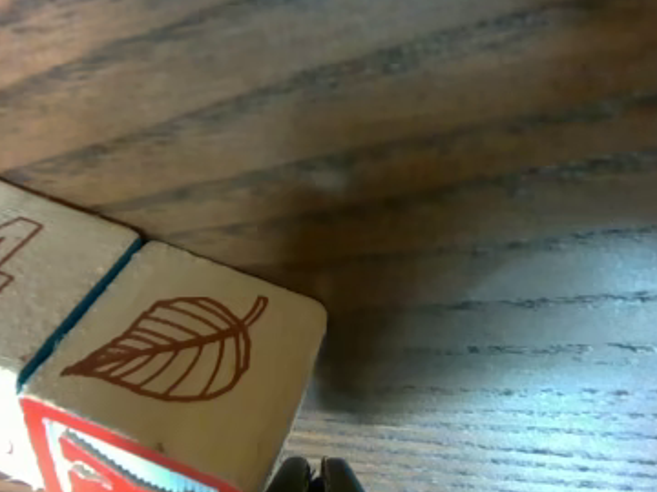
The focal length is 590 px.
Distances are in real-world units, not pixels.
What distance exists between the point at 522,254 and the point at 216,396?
41mm

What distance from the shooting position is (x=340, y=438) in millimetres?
106

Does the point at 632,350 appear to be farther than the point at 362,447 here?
No

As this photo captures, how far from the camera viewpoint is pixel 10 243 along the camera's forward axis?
0.08 meters

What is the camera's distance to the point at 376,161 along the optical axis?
0.07 meters

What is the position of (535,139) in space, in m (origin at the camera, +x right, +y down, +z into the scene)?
(0.021, -0.011, 0.062)

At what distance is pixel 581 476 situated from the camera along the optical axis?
0.302 ft

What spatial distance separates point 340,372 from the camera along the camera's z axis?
0.09 metres

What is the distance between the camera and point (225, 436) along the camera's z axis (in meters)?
0.07

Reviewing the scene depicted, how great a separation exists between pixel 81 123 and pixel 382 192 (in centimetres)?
4.1

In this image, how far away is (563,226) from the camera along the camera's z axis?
0.07m

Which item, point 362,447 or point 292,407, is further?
point 362,447

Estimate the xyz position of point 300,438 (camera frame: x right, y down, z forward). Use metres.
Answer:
(-0.005, 0.036, 0.109)

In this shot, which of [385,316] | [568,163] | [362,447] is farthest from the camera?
[362,447]

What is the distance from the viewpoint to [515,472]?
0.317 ft

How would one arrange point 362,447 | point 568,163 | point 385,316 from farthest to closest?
point 362,447 > point 385,316 > point 568,163

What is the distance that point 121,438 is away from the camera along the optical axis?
0.216 ft

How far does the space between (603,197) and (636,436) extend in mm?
40

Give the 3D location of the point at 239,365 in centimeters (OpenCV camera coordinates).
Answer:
(-1.1, 1.5, 7.6)

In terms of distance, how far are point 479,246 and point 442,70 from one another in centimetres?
2.2

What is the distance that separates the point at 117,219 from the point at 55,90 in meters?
0.02

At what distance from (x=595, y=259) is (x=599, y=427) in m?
0.03

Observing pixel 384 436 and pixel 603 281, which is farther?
pixel 384 436
